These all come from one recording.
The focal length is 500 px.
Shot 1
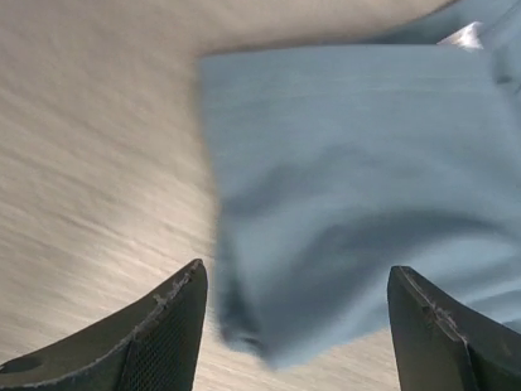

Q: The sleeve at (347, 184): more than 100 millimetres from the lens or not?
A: yes
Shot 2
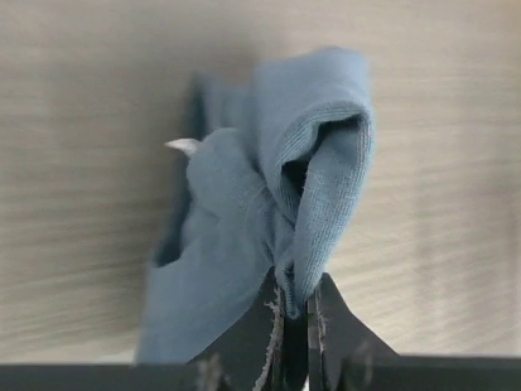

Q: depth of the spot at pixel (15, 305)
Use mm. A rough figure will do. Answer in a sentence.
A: The camera sees the spot at pixel (15, 305) at a depth of 296 millimetres.
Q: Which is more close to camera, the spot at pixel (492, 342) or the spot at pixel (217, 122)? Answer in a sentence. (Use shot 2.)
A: Of the spot at pixel (217, 122) and the spot at pixel (492, 342), the one nearer the lens is the spot at pixel (217, 122).
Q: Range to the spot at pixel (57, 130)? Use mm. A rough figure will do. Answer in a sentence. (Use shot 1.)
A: The distance between the camera and the spot at pixel (57, 130) comes out to 221 millimetres.
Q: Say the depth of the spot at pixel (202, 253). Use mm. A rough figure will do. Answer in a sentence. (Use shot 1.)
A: The spot at pixel (202, 253) lies at roughly 254 millimetres from the camera.
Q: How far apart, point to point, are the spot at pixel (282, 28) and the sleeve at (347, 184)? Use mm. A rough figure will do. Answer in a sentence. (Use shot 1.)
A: The direct distance between the spot at pixel (282, 28) and the sleeve at (347, 184) works out to 90 millimetres.
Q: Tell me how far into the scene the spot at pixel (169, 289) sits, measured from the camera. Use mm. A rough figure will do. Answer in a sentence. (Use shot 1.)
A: In camera coordinates, the spot at pixel (169, 289) has a depth of 120 millimetres.
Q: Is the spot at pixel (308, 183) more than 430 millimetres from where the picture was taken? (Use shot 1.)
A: no
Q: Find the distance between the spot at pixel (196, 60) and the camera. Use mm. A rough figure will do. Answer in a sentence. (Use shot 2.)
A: The distance between the camera and the spot at pixel (196, 60) comes out to 339 millimetres.
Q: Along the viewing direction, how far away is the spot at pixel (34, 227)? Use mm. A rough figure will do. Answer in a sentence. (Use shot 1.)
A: The estimated depth of the spot at pixel (34, 227) from the camera is 232 millimetres.
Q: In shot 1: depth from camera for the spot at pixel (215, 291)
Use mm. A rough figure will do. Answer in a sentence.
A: The photo places the spot at pixel (215, 291) at a depth of 265 millimetres.
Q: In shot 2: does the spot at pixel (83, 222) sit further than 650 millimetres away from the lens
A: no
